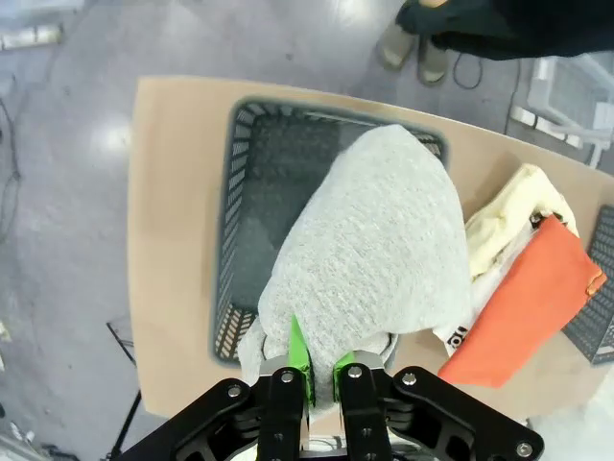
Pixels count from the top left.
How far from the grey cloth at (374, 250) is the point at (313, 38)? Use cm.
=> 126.8 cm
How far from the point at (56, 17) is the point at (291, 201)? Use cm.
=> 153.9 cm
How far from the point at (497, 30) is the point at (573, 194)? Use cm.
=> 37.5 cm
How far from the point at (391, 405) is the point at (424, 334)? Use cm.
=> 48.4 cm
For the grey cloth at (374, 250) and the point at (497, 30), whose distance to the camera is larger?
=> the point at (497, 30)
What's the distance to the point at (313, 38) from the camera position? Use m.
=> 1.169 m
